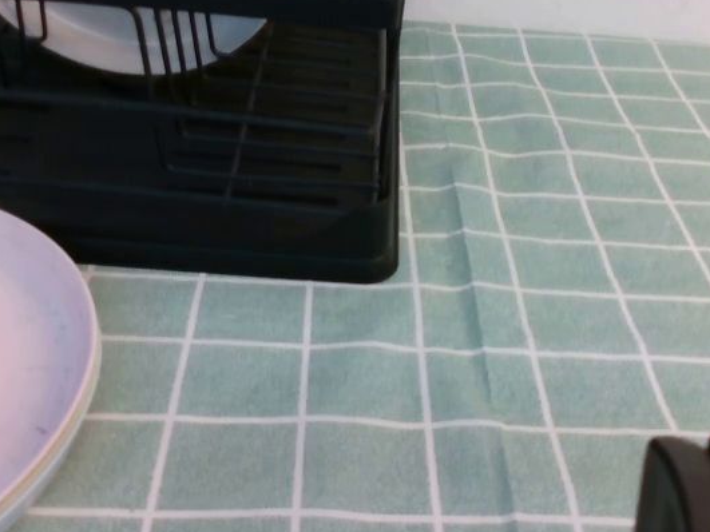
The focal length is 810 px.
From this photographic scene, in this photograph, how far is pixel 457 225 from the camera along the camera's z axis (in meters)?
0.420

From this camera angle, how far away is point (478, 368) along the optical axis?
340mm

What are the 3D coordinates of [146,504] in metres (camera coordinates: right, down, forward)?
(-0.071, 0.082, 0.278)

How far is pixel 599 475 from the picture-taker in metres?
0.303

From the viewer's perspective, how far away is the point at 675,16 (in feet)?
2.020

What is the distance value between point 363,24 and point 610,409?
0.597ft

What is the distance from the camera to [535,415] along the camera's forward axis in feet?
1.060

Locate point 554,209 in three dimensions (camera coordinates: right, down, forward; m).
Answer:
(0.109, -0.031, 0.439)

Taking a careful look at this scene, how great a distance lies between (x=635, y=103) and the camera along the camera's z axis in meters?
0.544

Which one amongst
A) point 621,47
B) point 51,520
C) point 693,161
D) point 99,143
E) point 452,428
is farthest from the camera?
point 621,47

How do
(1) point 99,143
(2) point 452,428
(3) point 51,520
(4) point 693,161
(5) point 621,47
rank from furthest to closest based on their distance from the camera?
(5) point 621,47 > (4) point 693,161 > (1) point 99,143 > (2) point 452,428 > (3) point 51,520

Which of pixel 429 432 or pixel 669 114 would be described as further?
pixel 669 114

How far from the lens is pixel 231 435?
303 mm

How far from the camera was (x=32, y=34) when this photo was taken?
0.468 m

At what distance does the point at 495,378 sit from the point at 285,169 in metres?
0.159

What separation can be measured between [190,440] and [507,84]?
0.353 meters

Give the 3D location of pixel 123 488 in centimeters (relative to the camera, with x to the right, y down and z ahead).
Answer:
(-8.0, 7.7, 28.3)

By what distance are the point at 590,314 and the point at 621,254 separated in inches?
2.15

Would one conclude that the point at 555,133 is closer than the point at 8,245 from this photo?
No

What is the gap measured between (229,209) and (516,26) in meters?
0.357

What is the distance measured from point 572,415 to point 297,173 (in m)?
0.184

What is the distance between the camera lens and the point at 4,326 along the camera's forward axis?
31.6 centimetres

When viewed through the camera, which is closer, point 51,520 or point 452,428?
point 51,520
